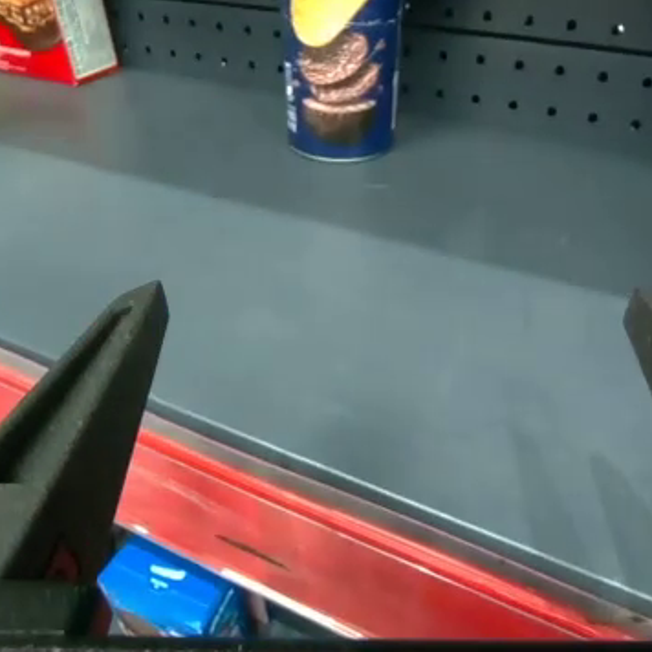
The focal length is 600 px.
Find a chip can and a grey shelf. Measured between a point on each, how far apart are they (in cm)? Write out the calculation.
Chip can: pixel (345, 76), depth ≈ 34.6 cm
Grey shelf: pixel (508, 378), depth ≈ 23.1 cm
Difference across the image ≈ 17.6 cm
Depth difference = 34.6 − 23.1 = 11.5 cm
Total distance = √(difference across the image² + depth difference²) = √(17.6² + 11.5²) = 21.0 cm
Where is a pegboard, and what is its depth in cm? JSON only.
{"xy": [599, 39], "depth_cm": 37.1}
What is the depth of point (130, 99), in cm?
44.4
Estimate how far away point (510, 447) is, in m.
0.207
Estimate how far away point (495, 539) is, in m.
0.185
